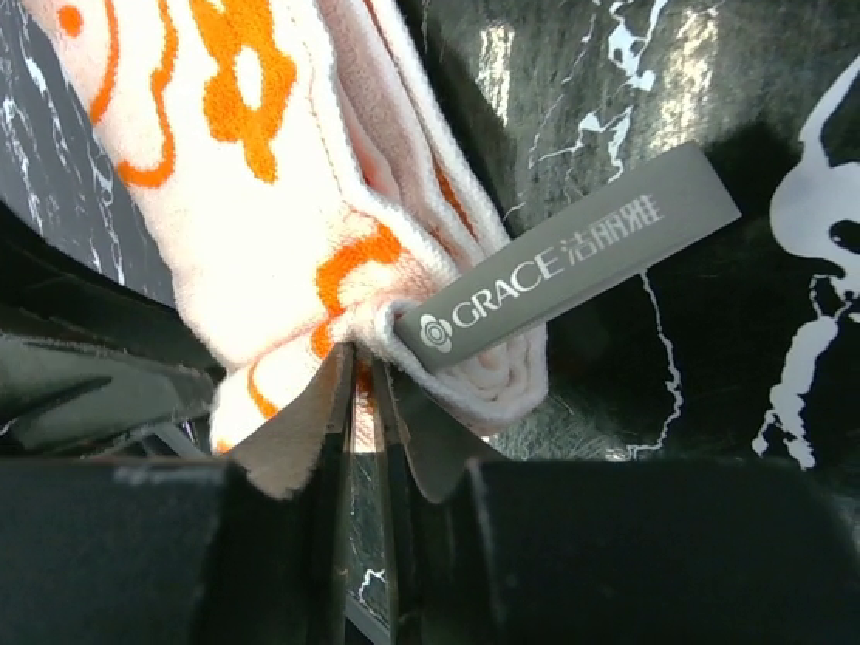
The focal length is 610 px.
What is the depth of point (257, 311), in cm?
17.5
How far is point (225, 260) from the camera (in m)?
0.180
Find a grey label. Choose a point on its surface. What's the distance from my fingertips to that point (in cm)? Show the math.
Where the fingertips would meet: at (364, 359), depth: about 14.9 cm
Grey label: at (668, 203), depth: about 9.2 cm
Ahead = object depth - fingertip depth = 9.2 - 14.9 = -5.7 cm
Right of the fingertips: about 4.7 cm
Down from the fingertips: about -3.1 cm
Straight-line distance = sqrt(ahead^2 + right^2 + down^2) = sqrt((-5.7)^2 + 4.7^2 + (-3.1)^2) = 8.0 cm
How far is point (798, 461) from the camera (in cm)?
9.4
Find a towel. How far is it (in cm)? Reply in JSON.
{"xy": [232, 42], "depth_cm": 14.3}
